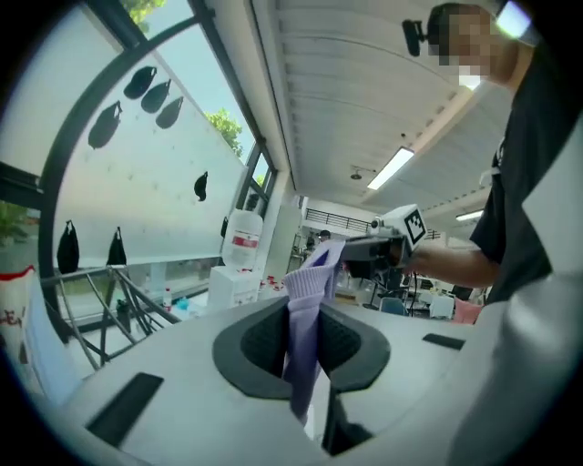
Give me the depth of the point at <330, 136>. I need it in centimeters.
188.5

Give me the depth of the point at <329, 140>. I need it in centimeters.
196.7

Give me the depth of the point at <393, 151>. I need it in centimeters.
170.5

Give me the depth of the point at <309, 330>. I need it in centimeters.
8.7

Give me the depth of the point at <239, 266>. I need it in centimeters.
93.0

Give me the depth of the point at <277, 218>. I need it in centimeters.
262.8

